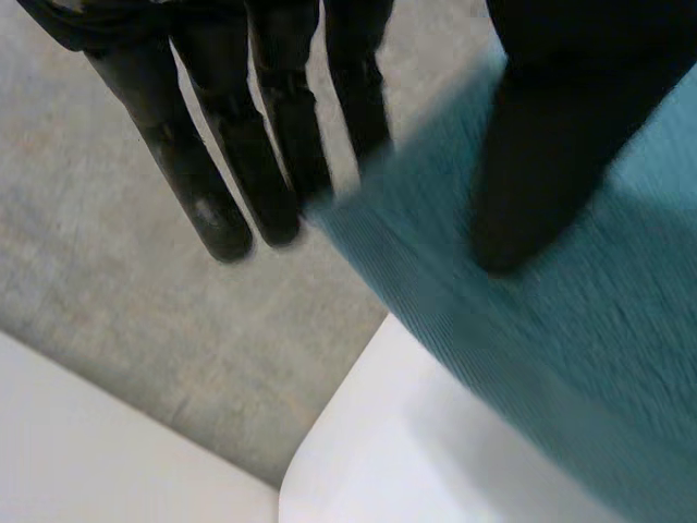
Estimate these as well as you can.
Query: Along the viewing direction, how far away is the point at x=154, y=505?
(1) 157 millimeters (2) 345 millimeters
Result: (2)
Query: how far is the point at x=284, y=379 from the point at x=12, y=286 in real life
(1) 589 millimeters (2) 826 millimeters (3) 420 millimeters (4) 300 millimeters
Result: (4)
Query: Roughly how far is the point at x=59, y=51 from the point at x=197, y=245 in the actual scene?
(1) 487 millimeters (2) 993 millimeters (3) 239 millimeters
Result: (3)
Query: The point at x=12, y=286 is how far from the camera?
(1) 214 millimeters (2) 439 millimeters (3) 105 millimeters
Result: (2)
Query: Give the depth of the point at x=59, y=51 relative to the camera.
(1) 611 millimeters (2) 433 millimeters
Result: (2)
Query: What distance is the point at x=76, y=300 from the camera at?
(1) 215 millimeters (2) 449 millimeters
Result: (2)
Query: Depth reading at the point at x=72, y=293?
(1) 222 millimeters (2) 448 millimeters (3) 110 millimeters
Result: (2)
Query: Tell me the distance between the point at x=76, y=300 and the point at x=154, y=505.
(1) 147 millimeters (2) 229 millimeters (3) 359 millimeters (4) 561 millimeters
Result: (2)
